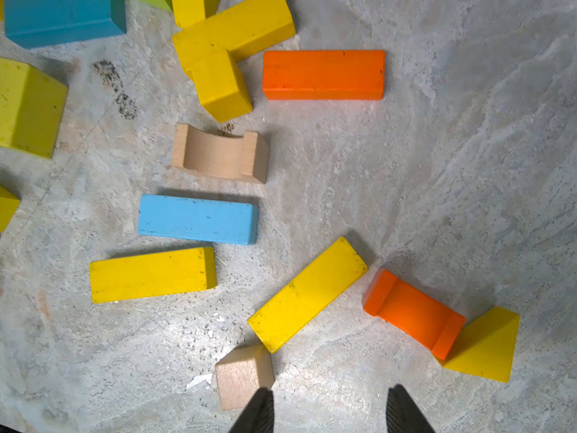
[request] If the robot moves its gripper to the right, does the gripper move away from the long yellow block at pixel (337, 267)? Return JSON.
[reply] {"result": false}
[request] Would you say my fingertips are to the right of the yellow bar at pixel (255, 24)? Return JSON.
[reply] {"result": true}
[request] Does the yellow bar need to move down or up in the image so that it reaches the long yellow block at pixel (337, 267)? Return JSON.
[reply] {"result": "down"}
